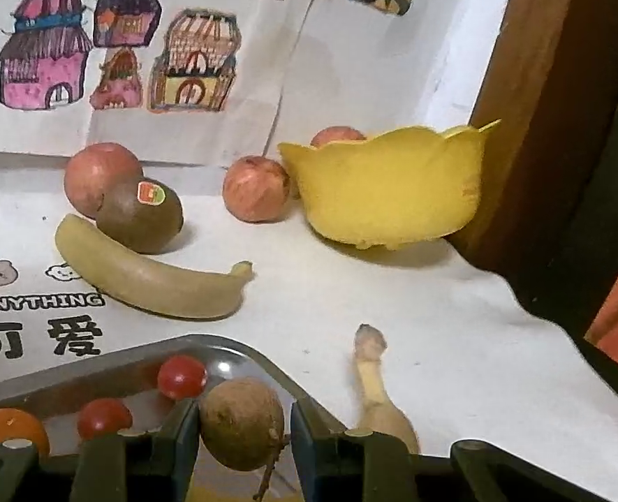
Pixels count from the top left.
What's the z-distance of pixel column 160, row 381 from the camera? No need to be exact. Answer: 0.26 m or so.
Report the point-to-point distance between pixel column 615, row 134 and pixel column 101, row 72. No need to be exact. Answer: Best guess: 0.66 m.
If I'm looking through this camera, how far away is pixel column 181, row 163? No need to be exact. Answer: Its depth is about 0.50 m.
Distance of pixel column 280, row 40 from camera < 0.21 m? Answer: no
